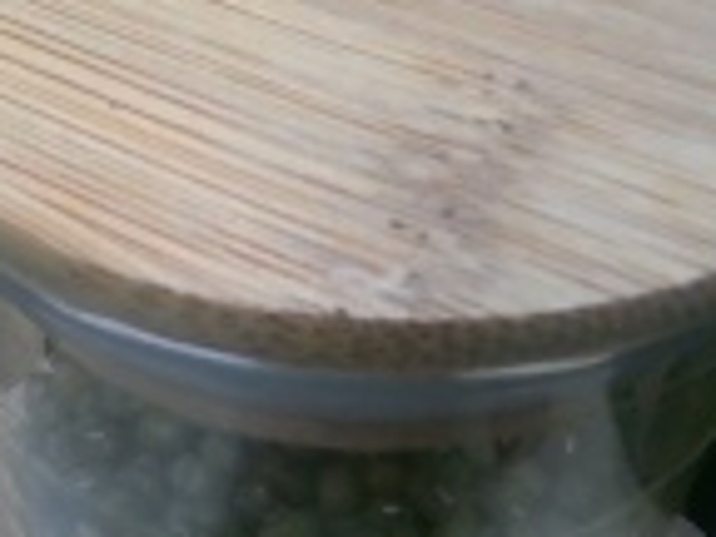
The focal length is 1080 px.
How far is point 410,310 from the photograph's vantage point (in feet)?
0.25

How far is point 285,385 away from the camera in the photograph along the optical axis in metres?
0.08

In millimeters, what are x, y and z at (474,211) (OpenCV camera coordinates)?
(8, -4, 82)

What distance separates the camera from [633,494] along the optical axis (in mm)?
100

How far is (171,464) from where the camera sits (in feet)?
0.30

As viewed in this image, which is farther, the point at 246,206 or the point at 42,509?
the point at 42,509

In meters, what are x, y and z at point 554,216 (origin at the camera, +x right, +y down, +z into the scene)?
(0.014, -0.004, 0.082)

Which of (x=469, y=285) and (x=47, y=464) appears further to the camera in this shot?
(x=47, y=464)

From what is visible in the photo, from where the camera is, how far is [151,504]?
3.75 inches

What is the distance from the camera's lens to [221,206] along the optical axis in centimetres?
8.1

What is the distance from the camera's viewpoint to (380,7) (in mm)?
100

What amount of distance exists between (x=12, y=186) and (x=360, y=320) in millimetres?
29

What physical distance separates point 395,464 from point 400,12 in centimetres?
4.1

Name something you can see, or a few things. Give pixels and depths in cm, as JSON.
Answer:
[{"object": "bamboo lid", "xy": [390, 52], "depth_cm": 9.6}]

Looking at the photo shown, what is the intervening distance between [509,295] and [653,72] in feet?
0.10

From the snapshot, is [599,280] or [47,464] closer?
[599,280]

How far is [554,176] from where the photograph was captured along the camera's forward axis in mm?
85
